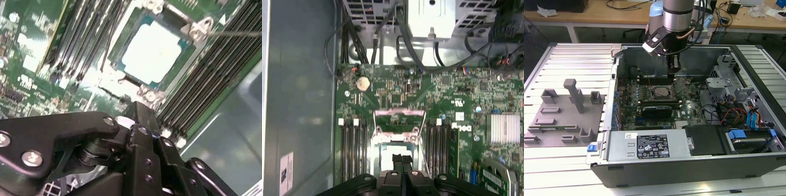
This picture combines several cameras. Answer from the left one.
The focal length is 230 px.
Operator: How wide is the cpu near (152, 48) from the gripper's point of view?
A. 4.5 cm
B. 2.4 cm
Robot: A. 4.5 cm
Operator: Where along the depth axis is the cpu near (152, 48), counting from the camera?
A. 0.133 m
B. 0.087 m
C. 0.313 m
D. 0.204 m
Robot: D. 0.204 m
